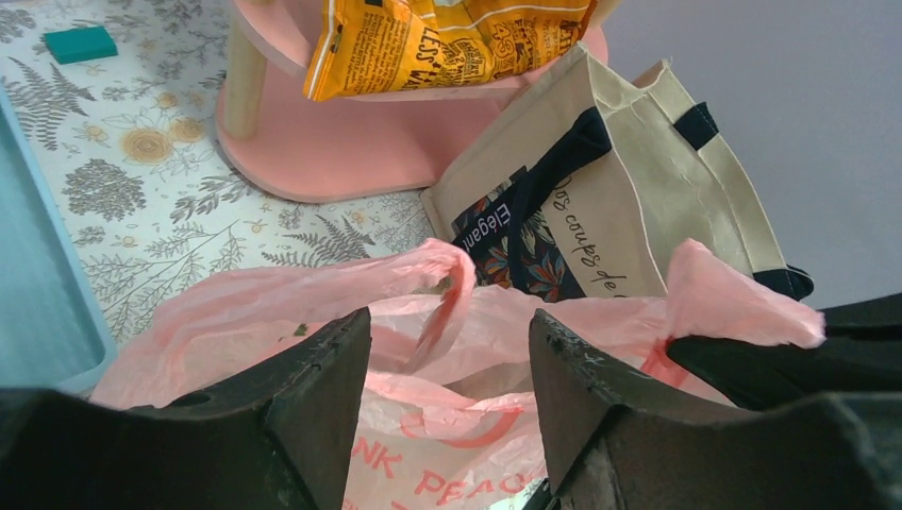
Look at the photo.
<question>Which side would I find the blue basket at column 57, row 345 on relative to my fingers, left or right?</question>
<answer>Left.</answer>
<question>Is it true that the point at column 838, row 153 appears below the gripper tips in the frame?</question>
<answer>No.</answer>
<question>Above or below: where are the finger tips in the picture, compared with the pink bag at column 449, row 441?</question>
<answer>In the picture, the finger tips are above the pink bag at column 449, row 441.</answer>
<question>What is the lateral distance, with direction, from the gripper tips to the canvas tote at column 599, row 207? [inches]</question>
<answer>Estimate: 4.8 inches right.</answer>
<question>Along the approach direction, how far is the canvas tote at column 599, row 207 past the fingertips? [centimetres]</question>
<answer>Something like 19.3 centimetres.</answer>
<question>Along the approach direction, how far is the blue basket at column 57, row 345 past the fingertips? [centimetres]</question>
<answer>Looks like 9.3 centimetres.</answer>
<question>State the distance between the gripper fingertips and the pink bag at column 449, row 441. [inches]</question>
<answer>It measures 5.2 inches.</answer>
